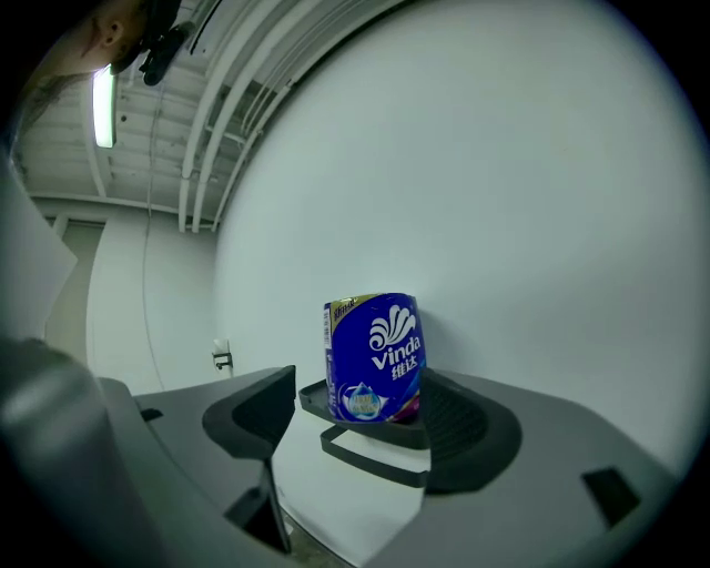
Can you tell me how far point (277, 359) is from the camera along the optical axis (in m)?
0.418

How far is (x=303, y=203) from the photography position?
0.394 metres

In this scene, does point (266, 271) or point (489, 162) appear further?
point (266, 271)

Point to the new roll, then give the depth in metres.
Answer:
(375, 357), 0.121 metres

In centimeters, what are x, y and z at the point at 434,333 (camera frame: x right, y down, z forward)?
(9.1, 5.6, 17.8)

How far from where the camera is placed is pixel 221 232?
59.92 inches

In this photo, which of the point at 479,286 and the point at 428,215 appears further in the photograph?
the point at 428,215

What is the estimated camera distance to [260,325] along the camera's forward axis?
1.682ft

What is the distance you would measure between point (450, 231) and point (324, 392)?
0.814 feet

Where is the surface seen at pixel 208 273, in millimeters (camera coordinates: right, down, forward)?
(-1815, -141, 1681)

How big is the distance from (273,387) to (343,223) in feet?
0.906

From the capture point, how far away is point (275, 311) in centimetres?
43.7

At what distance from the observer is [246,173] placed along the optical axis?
105.3cm

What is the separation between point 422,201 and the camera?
0.199m

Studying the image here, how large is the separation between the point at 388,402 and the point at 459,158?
28.1cm

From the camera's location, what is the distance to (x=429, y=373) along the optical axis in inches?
2.92

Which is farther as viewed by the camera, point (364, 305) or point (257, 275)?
point (257, 275)

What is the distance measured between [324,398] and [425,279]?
18.6 cm
